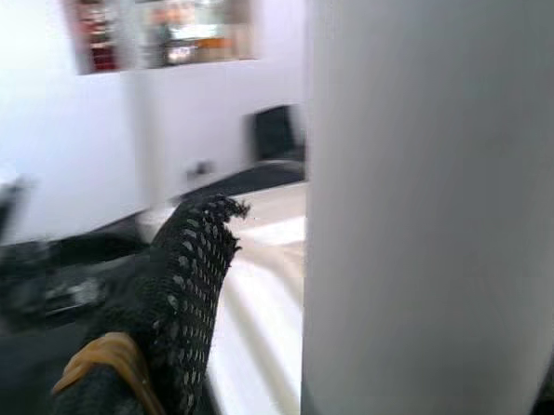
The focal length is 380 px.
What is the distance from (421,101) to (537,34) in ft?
0.062

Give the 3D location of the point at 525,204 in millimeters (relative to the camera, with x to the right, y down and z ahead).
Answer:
(44, -1, 65)

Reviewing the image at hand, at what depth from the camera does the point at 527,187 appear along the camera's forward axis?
0.212 ft

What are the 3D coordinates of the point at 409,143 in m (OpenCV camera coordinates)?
(0.023, -0.011, 0.066)

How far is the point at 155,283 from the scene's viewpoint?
0.061m

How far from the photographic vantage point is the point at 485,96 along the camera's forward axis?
2.38 inches

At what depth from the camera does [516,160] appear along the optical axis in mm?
63

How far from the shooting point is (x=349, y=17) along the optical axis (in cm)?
6.7

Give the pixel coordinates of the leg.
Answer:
[432, 203]

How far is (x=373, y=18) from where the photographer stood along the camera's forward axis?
2.53 inches

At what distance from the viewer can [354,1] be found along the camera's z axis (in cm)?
6.6

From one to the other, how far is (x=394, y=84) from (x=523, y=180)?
0.091 ft

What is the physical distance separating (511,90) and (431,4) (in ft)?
0.062

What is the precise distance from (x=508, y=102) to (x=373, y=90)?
0.022 metres

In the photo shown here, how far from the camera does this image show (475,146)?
0.207ft
